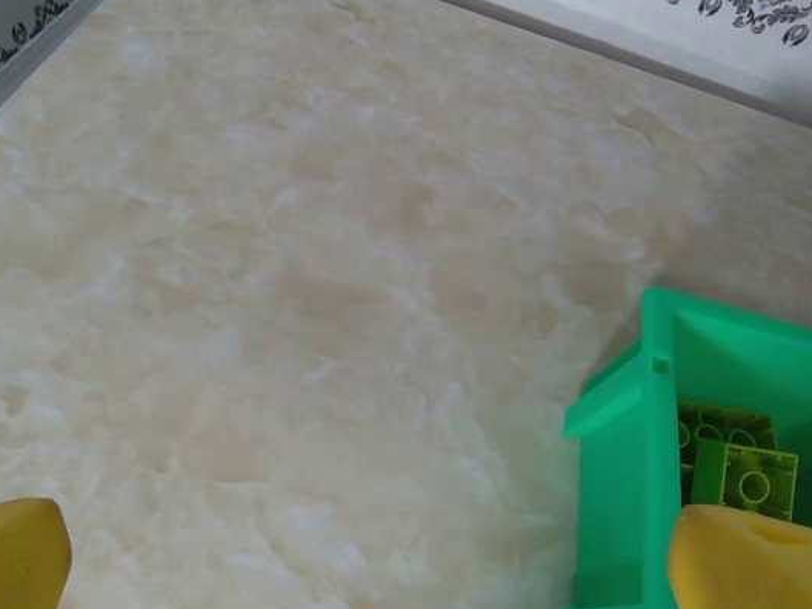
Measured only along the gripper's pointing direction, how far away from the fingertips is the green bin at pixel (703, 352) (millimeters)?
about 149 mm
State the lateral offset of the green bin with respect to the gripper tips. Use millimeters.
right by 139 mm
